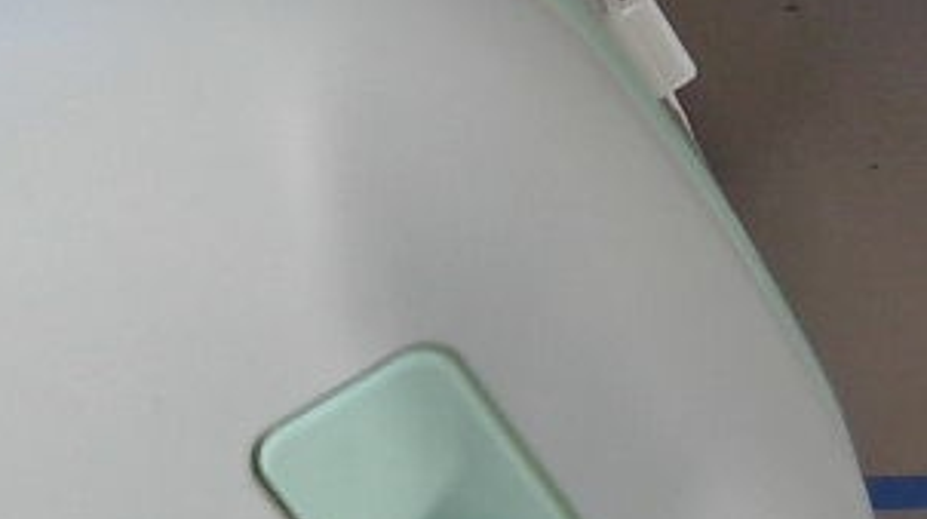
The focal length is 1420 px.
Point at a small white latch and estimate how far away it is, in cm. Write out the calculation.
Location: (679, 66)
Endpoints: (624, 2), (680, 86)
Size in the image = sqrt((680 - 624)^2 + (86 - 2)^2) = 101 px
True size ≈ 1.8 cm
Distance from the camera = focal length * true size / size in the image = 1420 * 1.8 / 101 = 25.3 cm
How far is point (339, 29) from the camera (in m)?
0.145
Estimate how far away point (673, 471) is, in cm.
15.4
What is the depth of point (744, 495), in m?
0.157
